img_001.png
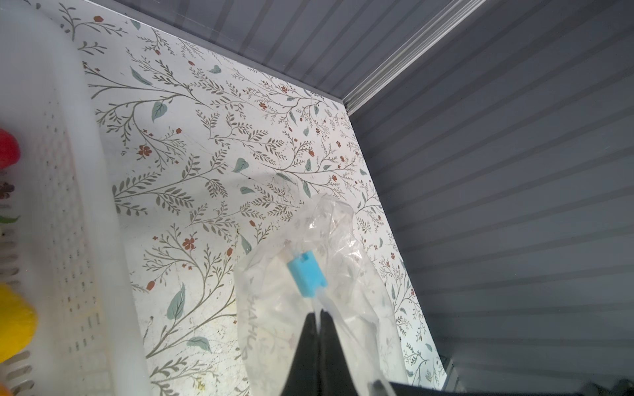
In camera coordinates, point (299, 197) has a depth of 0.40 m.
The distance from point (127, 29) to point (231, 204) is 0.26 m.
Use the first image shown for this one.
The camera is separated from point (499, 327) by 0.49 m.
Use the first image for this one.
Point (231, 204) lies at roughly 0.31 m from the camera.
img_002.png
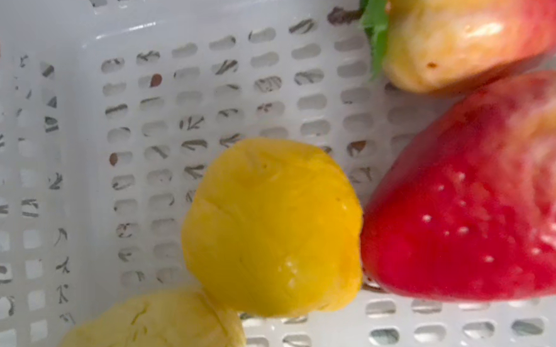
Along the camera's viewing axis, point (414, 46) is 0.14 m out.
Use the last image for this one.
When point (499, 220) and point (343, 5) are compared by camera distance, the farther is point (343, 5).
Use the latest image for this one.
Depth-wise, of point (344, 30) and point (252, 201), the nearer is point (252, 201).
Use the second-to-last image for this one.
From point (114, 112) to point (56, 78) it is 0.12 m.
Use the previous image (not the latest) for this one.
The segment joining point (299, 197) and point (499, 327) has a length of 0.52 m.
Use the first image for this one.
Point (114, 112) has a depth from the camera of 0.25 m.
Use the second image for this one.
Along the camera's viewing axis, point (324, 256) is 0.12 m out.
